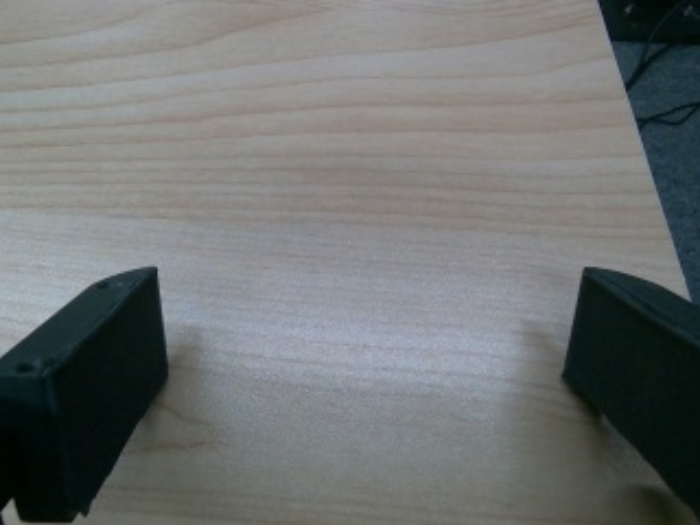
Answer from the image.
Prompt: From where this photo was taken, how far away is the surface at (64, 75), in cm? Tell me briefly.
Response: Seen from the camera, the surface at (64, 75) lies at a depth of 13.8 cm.

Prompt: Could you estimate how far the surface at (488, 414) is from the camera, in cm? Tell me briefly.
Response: Relative to the camera, the surface at (488, 414) sits at a depth of 9.8 cm.

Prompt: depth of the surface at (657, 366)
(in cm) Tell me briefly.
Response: Looking through the camera, the surface at (657, 366) is about 7.2 cm away.

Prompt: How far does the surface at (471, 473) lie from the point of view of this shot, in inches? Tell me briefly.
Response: The surface at (471, 473) appears at a camera distance of 3.7 in.

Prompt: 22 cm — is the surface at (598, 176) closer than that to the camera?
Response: yes

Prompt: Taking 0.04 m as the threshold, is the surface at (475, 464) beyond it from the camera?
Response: yes

